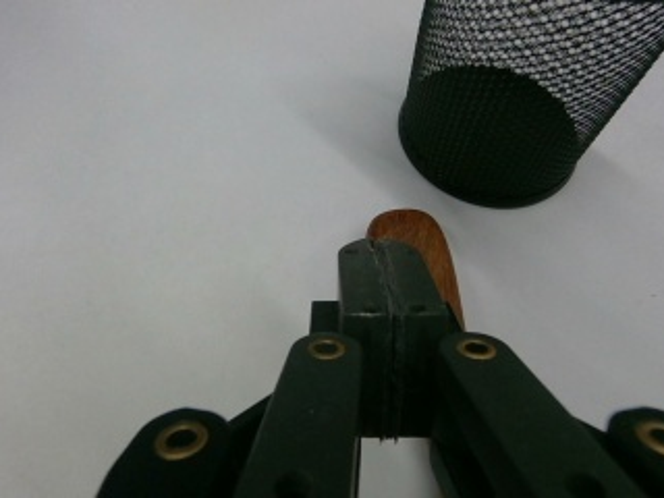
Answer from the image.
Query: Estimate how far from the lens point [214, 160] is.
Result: 201 mm, roughly.
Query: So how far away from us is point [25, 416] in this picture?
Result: 148 mm, roughly.
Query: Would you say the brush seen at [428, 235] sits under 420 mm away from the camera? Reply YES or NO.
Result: YES
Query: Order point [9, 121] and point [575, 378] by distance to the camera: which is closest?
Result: point [575, 378]
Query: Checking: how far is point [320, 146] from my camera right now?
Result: 207 mm.
